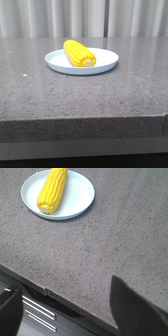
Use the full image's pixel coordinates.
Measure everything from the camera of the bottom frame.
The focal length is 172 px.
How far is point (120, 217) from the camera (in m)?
0.42
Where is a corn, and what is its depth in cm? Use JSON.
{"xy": [52, 188], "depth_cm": 39.6}
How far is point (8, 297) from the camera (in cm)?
9.2
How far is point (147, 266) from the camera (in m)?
0.35
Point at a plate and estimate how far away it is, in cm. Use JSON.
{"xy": [77, 198], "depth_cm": 45.1}
